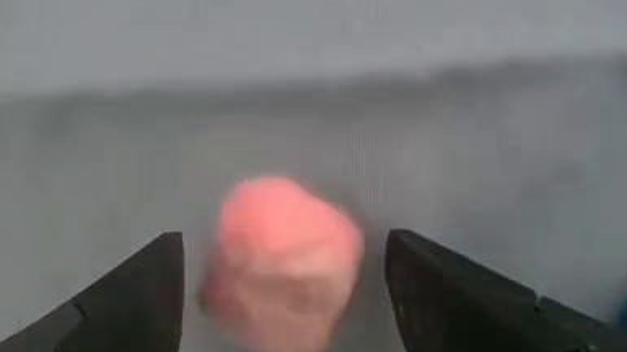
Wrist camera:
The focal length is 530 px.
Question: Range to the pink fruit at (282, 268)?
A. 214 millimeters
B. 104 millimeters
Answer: B

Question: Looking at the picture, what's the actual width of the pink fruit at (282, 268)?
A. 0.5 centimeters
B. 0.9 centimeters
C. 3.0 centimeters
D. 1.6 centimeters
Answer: C

